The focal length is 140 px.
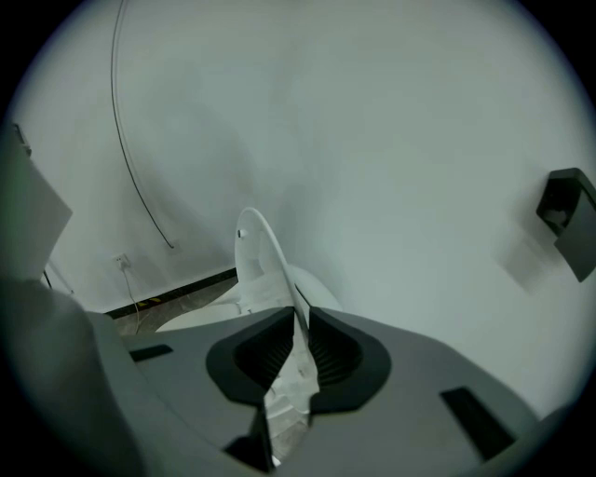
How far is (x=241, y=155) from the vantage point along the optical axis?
654mm

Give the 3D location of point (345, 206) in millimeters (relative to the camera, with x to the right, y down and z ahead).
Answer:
(145, -113, 456)

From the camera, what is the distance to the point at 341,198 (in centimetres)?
45.9

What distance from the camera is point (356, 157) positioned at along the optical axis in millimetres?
375

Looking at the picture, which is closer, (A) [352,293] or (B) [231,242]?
(A) [352,293]

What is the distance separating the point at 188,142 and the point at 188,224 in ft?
1.369

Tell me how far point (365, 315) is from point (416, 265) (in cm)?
29.1

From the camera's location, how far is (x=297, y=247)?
739 millimetres

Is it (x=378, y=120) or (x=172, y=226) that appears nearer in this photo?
(x=378, y=120)

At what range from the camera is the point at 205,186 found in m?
0.619

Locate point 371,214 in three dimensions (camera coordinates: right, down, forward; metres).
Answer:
(0.206, -0.076, 0.393)

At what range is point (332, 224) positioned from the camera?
0.517 m

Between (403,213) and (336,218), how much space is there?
0.228 meters

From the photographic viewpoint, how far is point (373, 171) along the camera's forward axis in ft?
1.148

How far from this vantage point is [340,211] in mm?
478

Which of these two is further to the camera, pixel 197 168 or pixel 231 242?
pixel 231 242

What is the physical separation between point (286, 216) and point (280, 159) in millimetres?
297
